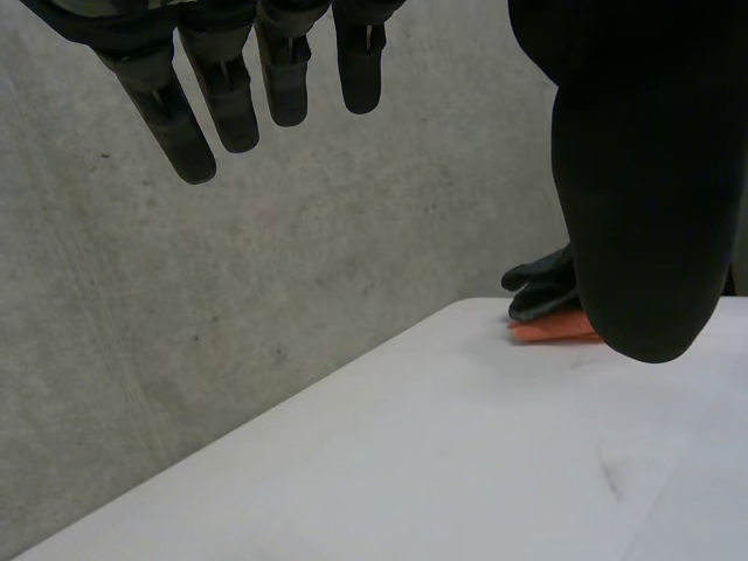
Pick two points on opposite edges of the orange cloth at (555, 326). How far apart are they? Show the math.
Actual span ~ 4.0 cm
Opposite edges: (555, 313), (555, 341)
Apparent span = 341 - 313 = 28 px
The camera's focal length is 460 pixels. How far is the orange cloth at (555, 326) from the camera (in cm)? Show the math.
Depth = focal length * actual span / apparent span = 460 * 4.0 / 28 = 65.7 cm
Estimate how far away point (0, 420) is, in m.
0.529
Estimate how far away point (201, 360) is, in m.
0.671
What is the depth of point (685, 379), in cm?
48.1
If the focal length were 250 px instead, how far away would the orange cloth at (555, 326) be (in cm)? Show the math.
Depth = focal length * actual span / apparent span = 250 * 4.0 / 28 = 35.7 cm
